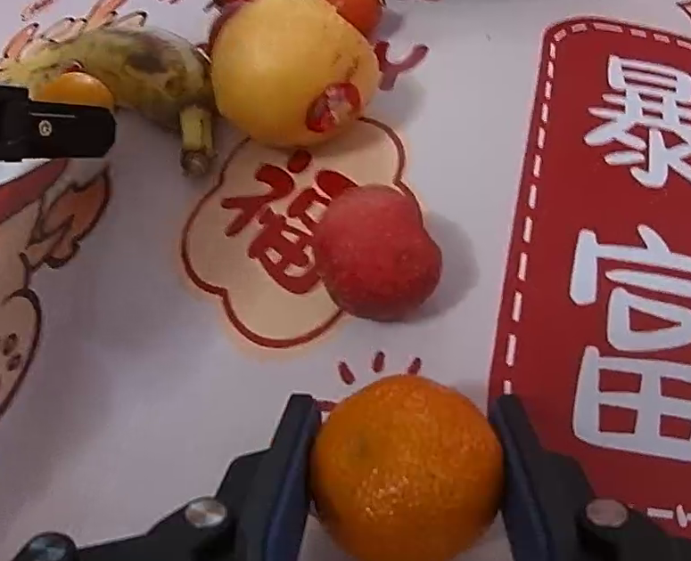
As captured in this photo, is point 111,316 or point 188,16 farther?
point 188,16

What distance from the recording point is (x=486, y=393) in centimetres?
13.6

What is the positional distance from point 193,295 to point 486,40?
153mm

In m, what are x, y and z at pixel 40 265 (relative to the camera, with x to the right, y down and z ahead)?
(-0.118, -0.005, 0.187)

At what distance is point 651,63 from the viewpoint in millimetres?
186

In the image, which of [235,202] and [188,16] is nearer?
[235,202]

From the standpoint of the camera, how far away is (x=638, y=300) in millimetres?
139

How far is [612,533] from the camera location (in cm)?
6.7

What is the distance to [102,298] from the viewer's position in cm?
17.3

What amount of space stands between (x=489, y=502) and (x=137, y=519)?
9.7 cm

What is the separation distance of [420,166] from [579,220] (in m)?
0.055

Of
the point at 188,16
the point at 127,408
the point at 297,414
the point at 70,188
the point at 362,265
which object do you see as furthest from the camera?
the point at 188,16

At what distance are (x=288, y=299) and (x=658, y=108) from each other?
15.2 centimetres

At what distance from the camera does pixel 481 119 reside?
0.183 metres

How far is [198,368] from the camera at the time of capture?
0.154m

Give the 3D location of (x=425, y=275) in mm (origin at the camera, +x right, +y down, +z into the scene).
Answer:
(20, -1, 132)

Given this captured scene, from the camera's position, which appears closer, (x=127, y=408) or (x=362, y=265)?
(x=362, y=265)

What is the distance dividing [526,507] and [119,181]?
7.29 inches

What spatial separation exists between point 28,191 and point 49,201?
0.019m

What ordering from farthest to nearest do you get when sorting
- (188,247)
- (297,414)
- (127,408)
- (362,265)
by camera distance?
(188,247) > (127,408) > (362,265) > (297,414)

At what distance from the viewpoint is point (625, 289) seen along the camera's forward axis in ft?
0.464

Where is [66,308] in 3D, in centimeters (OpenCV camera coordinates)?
(-9.9, 1.0, 17.4)

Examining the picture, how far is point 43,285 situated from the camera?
0.182 meters
